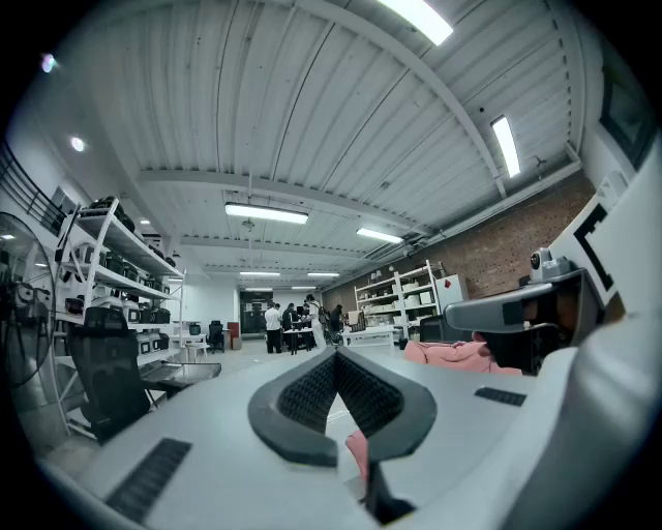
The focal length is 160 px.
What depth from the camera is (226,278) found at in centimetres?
465.3

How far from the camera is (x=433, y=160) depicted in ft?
5.540

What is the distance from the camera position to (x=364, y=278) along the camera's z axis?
561.6cm

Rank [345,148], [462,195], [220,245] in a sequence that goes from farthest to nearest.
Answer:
[220,245]
[462,195]
[345,148]

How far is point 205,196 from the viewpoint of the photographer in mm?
1837

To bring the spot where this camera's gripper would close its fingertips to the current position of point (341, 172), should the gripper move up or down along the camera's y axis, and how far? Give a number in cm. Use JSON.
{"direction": "up", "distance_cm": 135.2}

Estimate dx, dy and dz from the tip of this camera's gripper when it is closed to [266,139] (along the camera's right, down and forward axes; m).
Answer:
(-0.733, -1.445, 1.205)

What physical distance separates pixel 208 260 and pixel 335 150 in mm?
4570

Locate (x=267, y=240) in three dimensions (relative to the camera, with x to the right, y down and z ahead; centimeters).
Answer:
(-155.3, -65.0, 345.3)

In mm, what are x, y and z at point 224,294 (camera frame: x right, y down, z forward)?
(-3588, 861, 4503)

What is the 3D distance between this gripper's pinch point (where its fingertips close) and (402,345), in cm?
415.8

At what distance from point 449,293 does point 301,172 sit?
339.7cm

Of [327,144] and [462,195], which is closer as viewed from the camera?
[327,144]

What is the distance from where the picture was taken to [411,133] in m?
1.334

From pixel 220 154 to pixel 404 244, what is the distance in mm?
4092

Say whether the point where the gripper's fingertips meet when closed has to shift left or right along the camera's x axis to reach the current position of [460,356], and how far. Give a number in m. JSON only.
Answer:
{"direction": "right", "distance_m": 0.657}

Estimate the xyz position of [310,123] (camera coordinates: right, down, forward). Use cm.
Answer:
(-23.2, -146.5, 123.2)

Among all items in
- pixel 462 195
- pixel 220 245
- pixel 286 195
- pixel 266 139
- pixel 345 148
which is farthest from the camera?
pixel 220 245

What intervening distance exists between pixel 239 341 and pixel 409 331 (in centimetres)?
536.0

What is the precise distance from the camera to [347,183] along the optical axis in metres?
2.110

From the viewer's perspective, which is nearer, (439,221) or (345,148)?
(345,148)

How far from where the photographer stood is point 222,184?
5.023ft

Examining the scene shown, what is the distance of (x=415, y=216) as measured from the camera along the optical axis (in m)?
3.081

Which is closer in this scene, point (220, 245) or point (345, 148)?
point (345, 148)

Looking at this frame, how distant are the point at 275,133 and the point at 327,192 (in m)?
1.128

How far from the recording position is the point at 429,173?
1.915 m

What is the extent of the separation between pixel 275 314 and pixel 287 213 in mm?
3438
